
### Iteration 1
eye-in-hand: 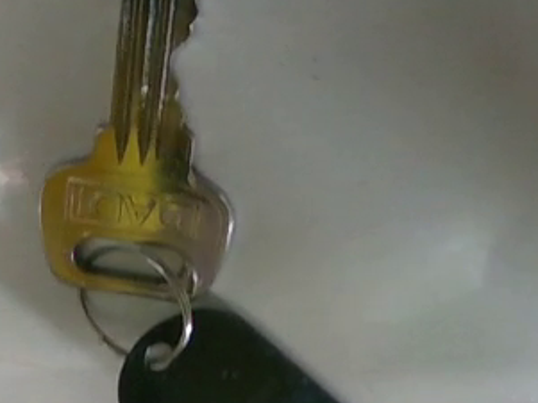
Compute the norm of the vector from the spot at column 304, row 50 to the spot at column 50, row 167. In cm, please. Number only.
3.5
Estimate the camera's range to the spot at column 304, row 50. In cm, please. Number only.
7.9
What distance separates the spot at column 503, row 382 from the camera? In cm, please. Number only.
10.6

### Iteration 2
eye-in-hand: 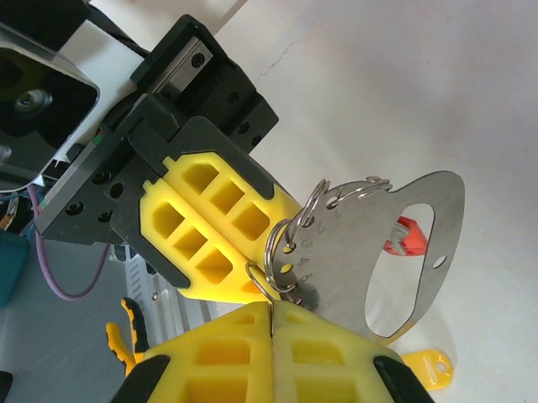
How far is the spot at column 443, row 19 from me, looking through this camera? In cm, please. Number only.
30.6
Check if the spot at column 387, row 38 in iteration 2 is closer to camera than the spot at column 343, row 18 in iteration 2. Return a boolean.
true
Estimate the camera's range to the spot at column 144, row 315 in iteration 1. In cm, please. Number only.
10.1

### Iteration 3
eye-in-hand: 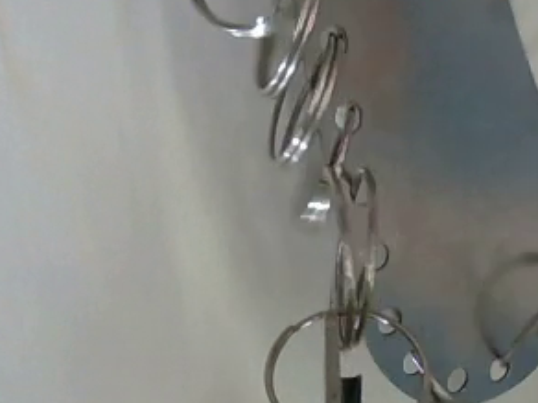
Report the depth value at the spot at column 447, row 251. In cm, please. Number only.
12.3
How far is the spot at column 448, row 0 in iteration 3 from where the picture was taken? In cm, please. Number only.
11.4
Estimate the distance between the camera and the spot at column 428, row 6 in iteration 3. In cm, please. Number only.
11.3
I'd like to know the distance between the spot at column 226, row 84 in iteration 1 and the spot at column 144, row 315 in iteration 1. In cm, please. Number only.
3.8
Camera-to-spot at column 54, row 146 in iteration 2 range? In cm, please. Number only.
10.4
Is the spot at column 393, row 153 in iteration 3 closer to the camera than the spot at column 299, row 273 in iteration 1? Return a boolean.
false
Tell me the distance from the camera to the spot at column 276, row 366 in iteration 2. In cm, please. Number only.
6.1
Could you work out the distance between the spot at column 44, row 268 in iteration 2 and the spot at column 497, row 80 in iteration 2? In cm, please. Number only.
45.8
